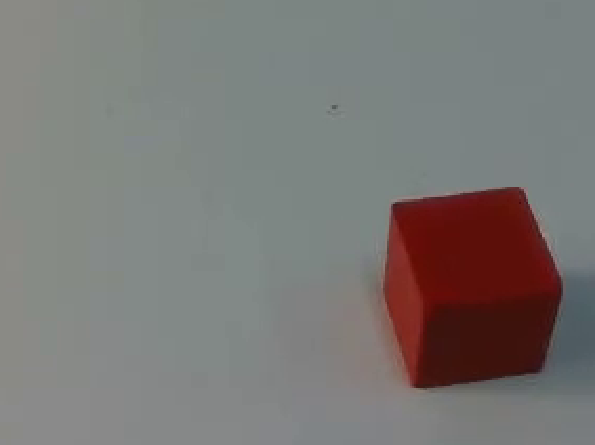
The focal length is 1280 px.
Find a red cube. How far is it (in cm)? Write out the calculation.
Pixel: (472, 271)
Edge pixels: (459, 196), (484, 379)
Size in pixels = √((484 - 459)² + (379 - 196)²) = 185 px
True size ≈ 6.7 cm
Distance = focal length × true size / size in pixels = 1280 × 6.7 / 185 = 46.4 cm
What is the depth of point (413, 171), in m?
0.54
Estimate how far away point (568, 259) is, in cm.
50.6
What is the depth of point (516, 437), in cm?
45.3
